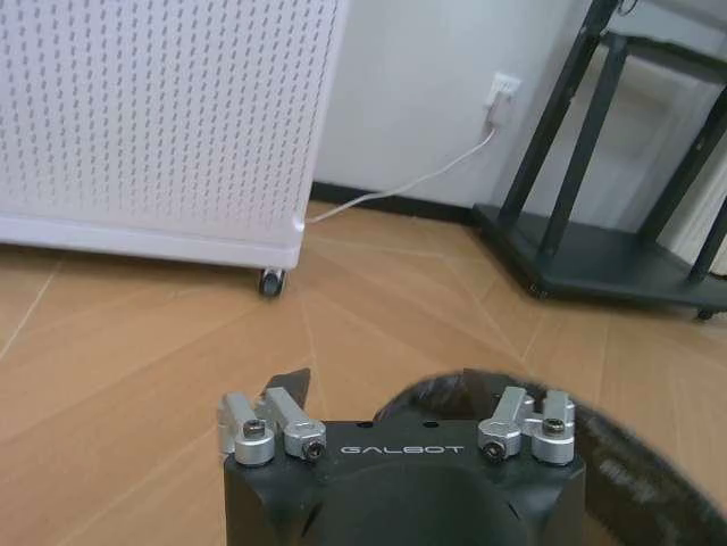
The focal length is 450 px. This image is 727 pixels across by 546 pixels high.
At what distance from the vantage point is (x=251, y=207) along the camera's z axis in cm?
70.6

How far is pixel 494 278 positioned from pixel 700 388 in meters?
0.48

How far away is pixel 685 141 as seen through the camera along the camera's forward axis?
1.43m

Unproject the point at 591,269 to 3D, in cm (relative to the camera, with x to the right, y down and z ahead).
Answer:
(56.3, -2.6, 111.1)

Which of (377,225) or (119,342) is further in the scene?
(377,225)

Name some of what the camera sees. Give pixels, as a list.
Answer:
- trash bin (618,455)

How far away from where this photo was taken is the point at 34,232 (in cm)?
64.6

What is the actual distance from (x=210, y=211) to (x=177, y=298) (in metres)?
0.16

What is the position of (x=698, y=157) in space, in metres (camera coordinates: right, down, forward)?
(0.960, -0.352, 1.282)

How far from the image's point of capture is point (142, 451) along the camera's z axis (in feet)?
1.60

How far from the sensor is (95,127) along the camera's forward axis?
59.4 centimetres

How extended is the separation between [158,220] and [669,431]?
927mm

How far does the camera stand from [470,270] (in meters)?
1.13

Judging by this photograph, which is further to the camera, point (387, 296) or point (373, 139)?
point (373, 139)

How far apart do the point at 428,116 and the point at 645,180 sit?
0.82m

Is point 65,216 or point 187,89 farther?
point 65,216

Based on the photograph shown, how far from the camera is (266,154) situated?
0.67 m

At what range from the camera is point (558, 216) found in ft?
3.53
